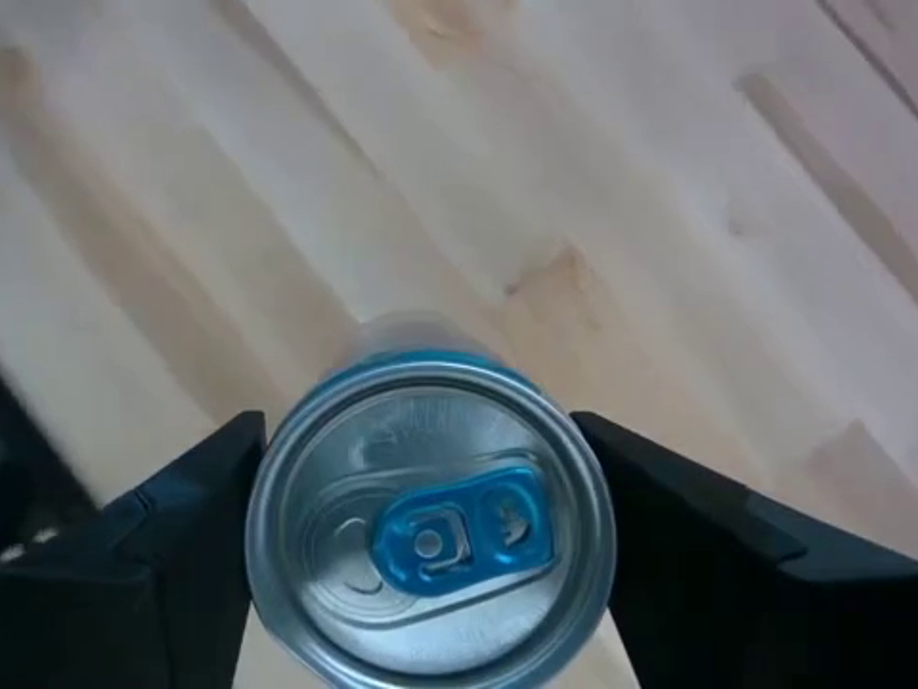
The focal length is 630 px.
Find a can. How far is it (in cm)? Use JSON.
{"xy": [431, 534], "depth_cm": 9.1}
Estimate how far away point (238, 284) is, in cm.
27.1
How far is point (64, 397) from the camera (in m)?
0.279
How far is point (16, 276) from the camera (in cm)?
28.1
